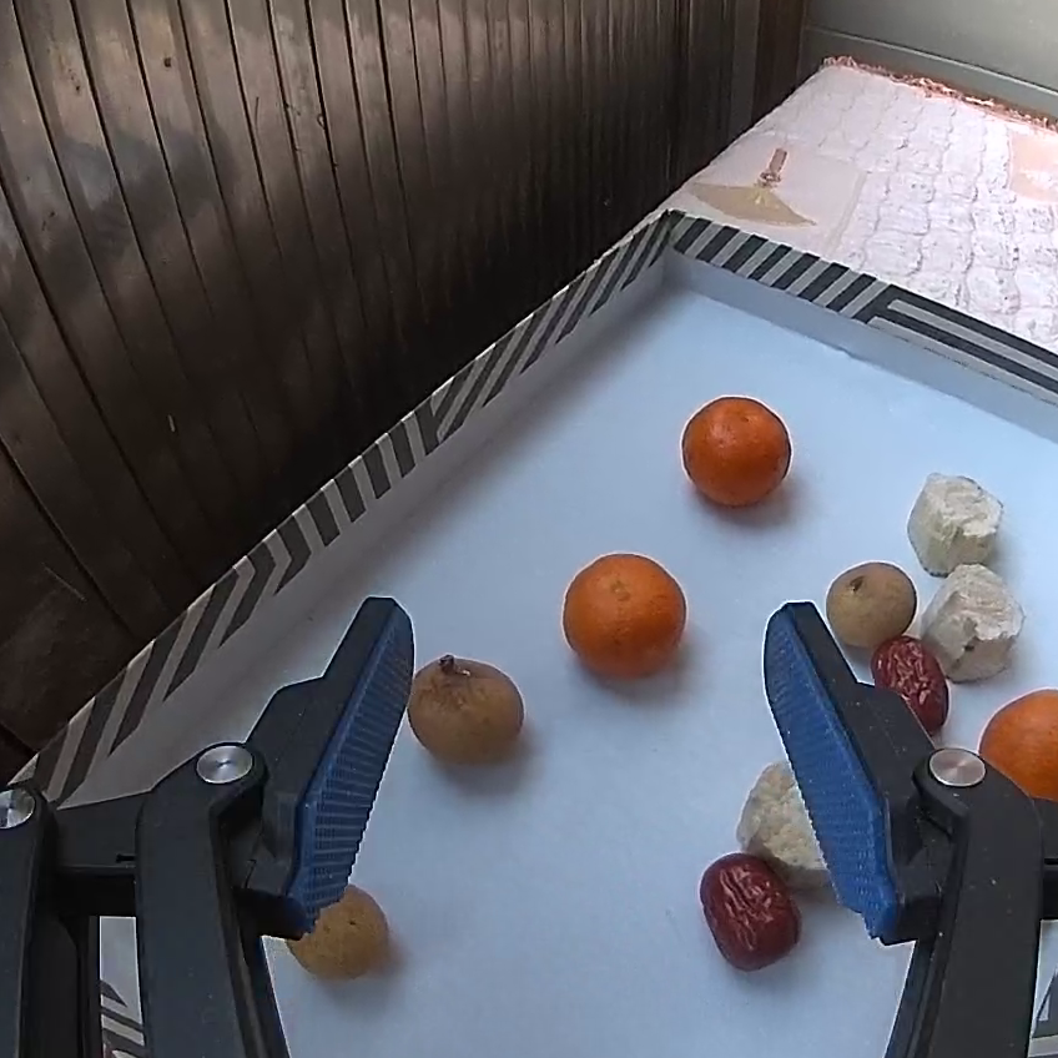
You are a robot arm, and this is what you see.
If the orange near column 626, row 609 and the brown round fruit near column 467, row 710 were packed in a box in reverse order from how the photo shows them, which side would the orange near column 626, row 609 be on, right or left? left
If a cloth were dragged sideways across the view toward the left, which would be the final one it met, the brown round fruit near column 467, row 710 or the orange near column 626, row 609? the brown round fruit
